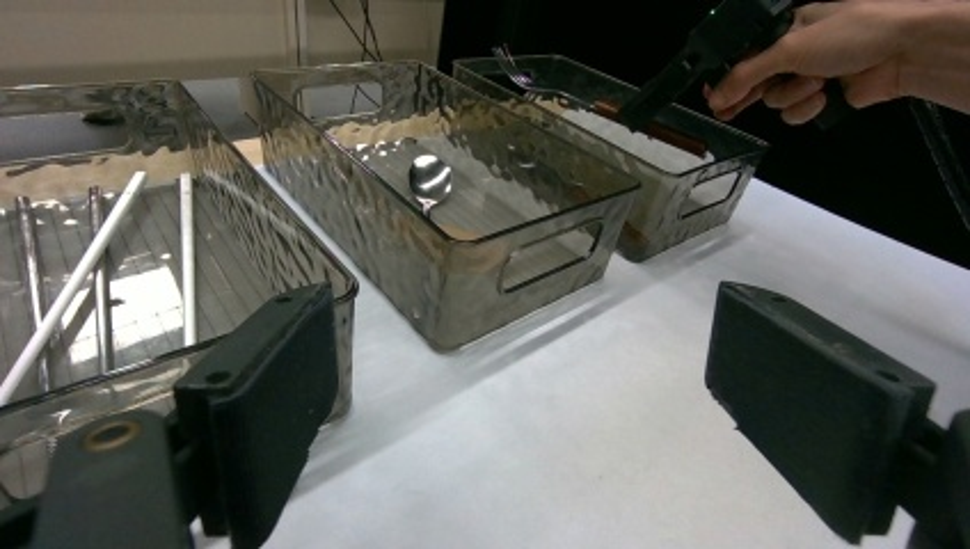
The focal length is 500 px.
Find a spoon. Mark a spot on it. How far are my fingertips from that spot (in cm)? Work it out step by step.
Where the fingertips would meet: pixel (526, 308), depth ~ 11.4 cm
Spoon: pixel (428, 174), depth ~ 39.5 cm
Ahead = object depth - fingertip depth = 39.5 - 11.4 = 28.1 cm
Right of the fingertips ~ -5.4 cm
Down from the fingertips ~ -8.7 cm
Distance = sqrt(ahead**2 + right**2 + down**2) = sqrt(28.1**2 + (-5.4)**2 + (-8.7)**2) = 29.9 cm
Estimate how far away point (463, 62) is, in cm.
48.3
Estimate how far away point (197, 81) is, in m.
1.440
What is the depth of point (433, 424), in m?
0.241
